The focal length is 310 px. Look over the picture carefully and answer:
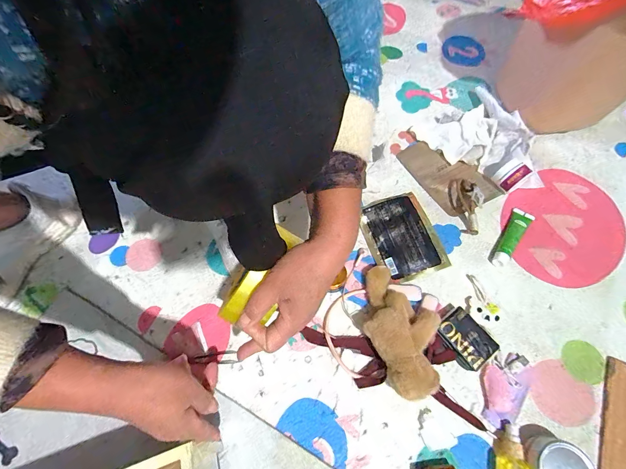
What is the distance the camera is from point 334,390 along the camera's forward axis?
1.435ft

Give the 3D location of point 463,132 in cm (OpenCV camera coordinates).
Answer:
(28.9, -19.7, 60.1)

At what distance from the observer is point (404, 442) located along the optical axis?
40.5 cm

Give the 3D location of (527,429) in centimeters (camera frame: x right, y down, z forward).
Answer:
(28.1, 25.6, 40.8)

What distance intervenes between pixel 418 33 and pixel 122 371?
3.008 ft

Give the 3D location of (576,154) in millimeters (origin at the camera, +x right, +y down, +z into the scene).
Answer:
(516, -157, 611)

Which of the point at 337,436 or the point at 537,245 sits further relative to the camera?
the point at 537,245

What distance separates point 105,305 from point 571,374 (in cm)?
70.2

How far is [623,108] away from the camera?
2.194ft

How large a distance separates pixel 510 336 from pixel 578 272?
0.532 ft

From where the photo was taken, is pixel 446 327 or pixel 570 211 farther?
pixel 570 211

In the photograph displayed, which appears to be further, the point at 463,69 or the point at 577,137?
the point at 463,69

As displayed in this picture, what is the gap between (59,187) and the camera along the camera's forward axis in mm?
616

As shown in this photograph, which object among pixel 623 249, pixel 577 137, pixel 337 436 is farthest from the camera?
pixel 577 137

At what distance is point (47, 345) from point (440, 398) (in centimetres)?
45.1

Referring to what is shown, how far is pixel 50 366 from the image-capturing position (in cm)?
25.0

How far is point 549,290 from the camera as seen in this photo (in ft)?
1.608

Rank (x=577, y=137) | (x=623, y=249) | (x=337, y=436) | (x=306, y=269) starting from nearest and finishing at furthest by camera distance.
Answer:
1. (x=306, y=269)
2. (x=337, y=436)
3. (x=623, y=249)
4. (x=577, y=137)

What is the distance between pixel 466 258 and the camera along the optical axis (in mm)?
509

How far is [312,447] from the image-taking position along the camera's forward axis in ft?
1.336

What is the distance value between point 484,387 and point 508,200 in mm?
332

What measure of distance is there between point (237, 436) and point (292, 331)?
21.7 centimetres

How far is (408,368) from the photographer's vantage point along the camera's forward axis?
0.393 m
